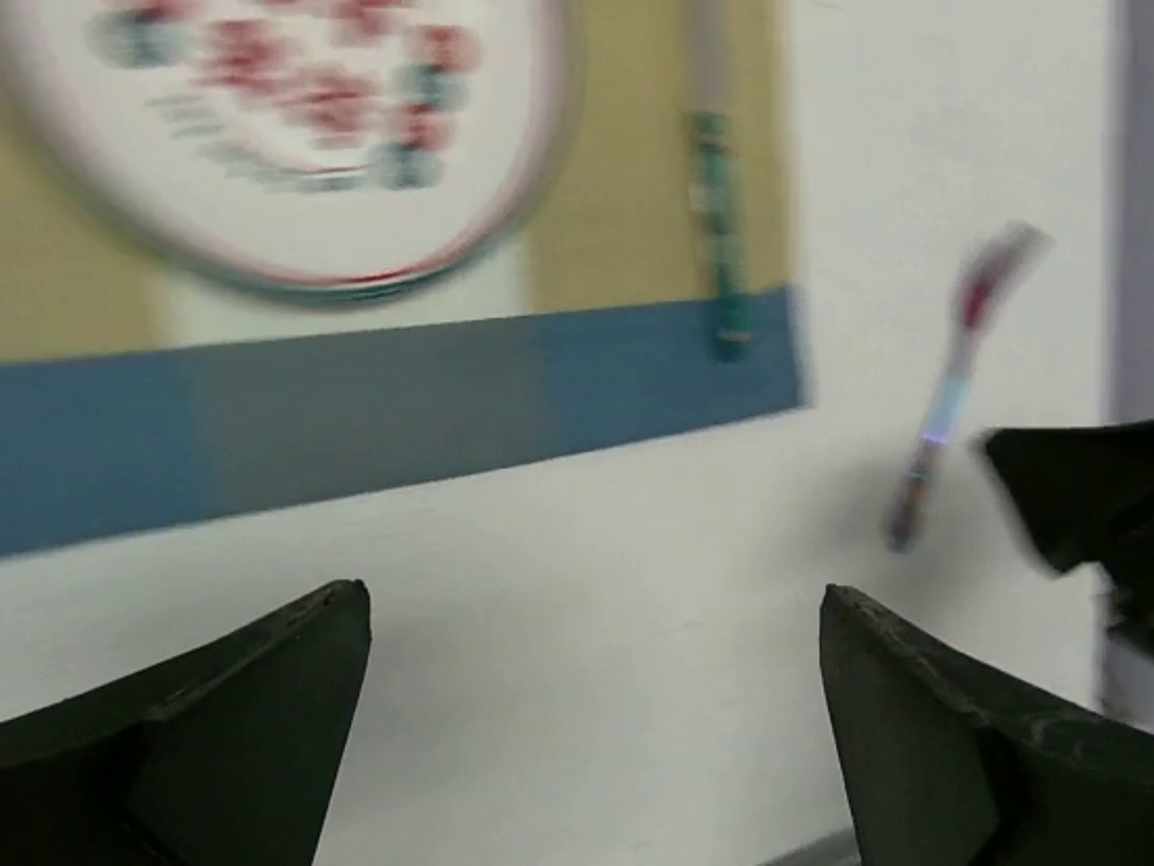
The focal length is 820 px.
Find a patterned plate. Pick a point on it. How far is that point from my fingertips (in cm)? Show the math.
Where the fingertips would meet: at (590, 602), depth ≈ 14.9 cm
Patterned plate: at (281, 126), depth ≈ 30.4 cm
Forward = object depth − fingertip depth = 30.4 − 14.9 = 15.5 cm
Right of the fingertips ≈ -12.1 cm
Down from the fingertips ≈ -16.0 cm
Distance = √(forward² + right² + down²) = √(15.5² + (-12.1)² + (-16.0)²) = 25.4 cm
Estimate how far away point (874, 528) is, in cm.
48.0
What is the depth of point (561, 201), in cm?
36.1
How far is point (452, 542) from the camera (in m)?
0.36
